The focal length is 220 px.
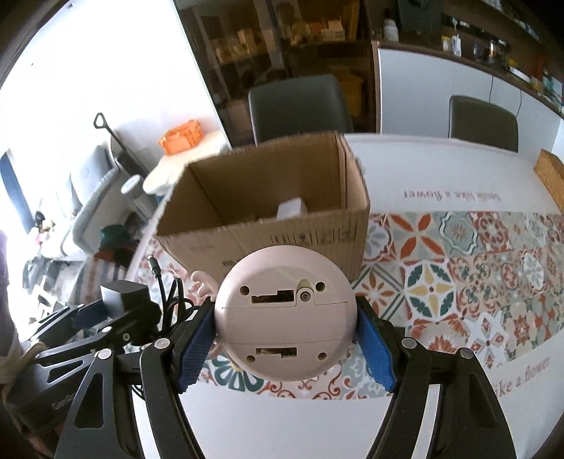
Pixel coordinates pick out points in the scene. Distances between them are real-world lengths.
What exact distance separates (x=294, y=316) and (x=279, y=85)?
0.88 metres

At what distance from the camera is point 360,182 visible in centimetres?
20.3

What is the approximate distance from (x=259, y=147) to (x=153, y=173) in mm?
1364

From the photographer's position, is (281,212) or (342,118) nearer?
(281,212)

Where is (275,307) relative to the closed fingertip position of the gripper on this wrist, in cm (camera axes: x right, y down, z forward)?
(-0.6, -0.8, -3.4)

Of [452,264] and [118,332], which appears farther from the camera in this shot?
[452,264]

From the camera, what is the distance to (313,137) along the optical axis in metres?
0.27

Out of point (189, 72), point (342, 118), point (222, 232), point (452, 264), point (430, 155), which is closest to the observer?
point (222, 232)

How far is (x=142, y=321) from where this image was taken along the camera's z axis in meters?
0.12

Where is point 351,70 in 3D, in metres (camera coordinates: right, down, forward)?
(0.344, -0.896, 0.825)

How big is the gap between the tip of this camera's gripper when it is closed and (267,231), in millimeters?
89

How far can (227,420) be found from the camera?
0.700 ft

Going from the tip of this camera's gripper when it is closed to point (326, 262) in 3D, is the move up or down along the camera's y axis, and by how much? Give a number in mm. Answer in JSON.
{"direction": "up", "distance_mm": 28}

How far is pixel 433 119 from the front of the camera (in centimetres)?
76.0

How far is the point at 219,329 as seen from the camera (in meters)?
0.10

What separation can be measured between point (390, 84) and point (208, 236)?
100.2cm

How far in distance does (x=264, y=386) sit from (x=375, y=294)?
195 millimetres

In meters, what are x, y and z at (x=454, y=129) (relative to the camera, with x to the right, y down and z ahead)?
(0.513, -0.343, 0.438)

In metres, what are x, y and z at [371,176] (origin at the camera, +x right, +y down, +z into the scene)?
(0.180, -0.139, 0.418)

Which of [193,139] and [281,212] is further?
[193,139]

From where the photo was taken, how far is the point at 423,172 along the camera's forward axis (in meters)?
0.40

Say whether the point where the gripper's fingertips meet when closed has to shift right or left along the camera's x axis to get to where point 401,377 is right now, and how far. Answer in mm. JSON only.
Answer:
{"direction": "right", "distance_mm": 39}

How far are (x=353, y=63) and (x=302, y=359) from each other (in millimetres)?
1262

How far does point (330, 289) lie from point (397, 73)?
3.404ft

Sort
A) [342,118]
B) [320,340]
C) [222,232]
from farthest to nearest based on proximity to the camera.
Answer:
[342,118]
[222,232]
[320,340]

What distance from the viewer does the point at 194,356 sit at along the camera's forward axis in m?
0.07

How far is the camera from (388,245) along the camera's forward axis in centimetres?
31.9
